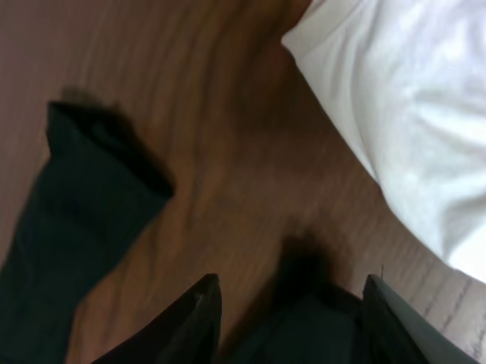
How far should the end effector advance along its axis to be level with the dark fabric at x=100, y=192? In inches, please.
Approximately 3.9 in.

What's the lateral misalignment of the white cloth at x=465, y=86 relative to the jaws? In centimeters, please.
Maybe 7.6 cm right.

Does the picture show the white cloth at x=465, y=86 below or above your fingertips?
In the picture, the white cloth at x=465, y=86 is above the fingertips.

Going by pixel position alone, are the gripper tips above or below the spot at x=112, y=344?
The gripper tips appear above the spot at x=112, y=344 in the image.

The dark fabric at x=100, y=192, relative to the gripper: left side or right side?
Left.

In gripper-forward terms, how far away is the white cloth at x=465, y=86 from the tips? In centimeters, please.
About 7.8 cm, forward only.

